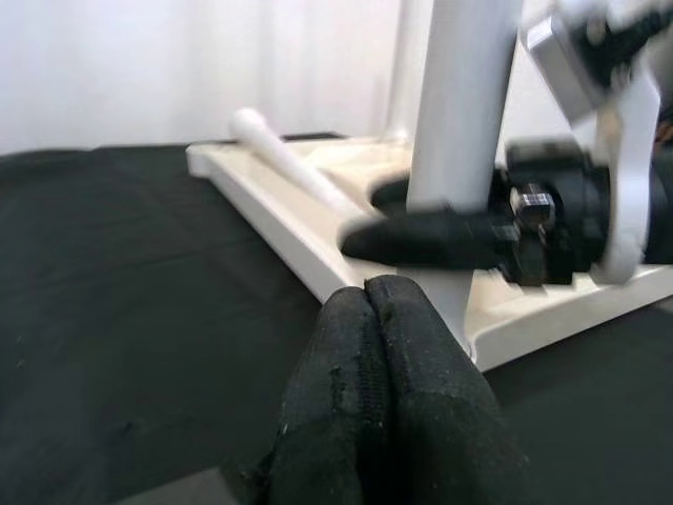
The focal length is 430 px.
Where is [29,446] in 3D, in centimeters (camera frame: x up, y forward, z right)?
(-9.4, 20.7, -15.0)

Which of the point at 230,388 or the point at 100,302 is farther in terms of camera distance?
the point at 100,302

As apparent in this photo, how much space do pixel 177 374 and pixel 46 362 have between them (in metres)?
0.08

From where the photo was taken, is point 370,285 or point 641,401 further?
point 641,401

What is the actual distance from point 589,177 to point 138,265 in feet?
1.10

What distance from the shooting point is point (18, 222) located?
0.42m

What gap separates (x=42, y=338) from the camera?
27.6cm

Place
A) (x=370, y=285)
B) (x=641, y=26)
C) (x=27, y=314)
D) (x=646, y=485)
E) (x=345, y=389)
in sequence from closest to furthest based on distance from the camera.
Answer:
(x=345, y=389) → (x=370, y=285) → (x=641, y=26) → (x=646, y=485) → (x=27, y=314)

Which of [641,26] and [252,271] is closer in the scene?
[641,26]

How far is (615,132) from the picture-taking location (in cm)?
15.8

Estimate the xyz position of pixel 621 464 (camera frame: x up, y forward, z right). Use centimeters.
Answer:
(-11.3, 22.5, 15.0)

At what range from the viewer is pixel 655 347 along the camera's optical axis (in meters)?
0.32

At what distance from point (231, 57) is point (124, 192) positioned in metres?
0.36

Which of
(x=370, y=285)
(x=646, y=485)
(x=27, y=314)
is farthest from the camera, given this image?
(x=27, y=314)

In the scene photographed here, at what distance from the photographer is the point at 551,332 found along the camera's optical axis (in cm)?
29.7

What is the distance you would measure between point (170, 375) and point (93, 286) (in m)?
0.13

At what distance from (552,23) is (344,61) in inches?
31.46

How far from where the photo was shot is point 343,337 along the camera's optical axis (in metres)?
0.07

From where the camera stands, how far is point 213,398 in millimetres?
241

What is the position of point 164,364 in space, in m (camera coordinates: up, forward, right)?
(-0.069, 0.262, -0.107)

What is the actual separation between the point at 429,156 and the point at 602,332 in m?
0.24

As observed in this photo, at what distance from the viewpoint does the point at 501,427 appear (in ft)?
0.19

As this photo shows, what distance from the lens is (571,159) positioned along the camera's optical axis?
0.17 metres
